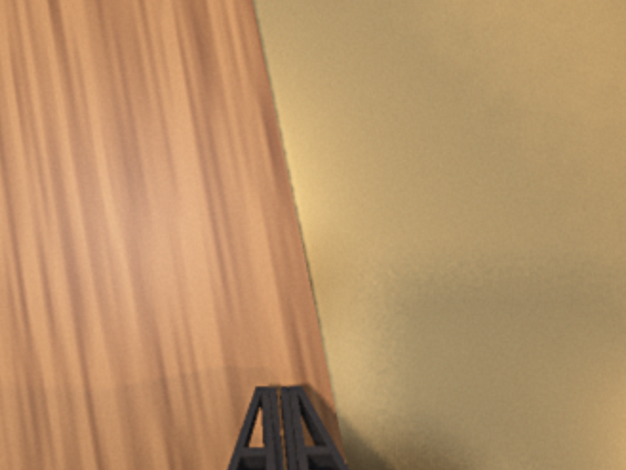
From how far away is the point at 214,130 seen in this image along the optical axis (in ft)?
0.411

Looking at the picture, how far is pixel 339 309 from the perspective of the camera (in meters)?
0.125

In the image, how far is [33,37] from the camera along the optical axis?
0.125 meters

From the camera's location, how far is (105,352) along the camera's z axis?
0.119 m

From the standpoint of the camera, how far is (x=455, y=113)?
0.431 ft

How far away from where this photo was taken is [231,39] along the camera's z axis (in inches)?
5.03

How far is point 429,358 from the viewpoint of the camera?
0.412 feet
